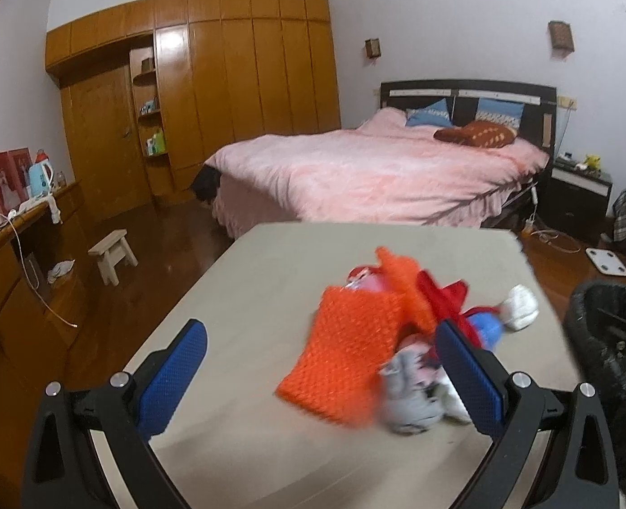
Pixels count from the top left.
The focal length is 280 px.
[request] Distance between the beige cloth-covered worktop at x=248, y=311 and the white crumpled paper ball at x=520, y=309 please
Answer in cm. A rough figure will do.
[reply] They're about 36cm apart.
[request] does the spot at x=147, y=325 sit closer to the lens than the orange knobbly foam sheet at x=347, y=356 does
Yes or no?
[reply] no
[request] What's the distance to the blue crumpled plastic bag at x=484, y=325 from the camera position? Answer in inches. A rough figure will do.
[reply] Estimated at 9in.
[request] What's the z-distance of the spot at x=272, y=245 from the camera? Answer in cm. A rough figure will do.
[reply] The depth is 55cm.
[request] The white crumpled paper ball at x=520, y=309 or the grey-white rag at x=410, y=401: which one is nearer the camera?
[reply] Pretty sure it's the grey-white rag.
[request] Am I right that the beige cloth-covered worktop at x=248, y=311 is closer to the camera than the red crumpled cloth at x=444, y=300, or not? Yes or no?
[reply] no
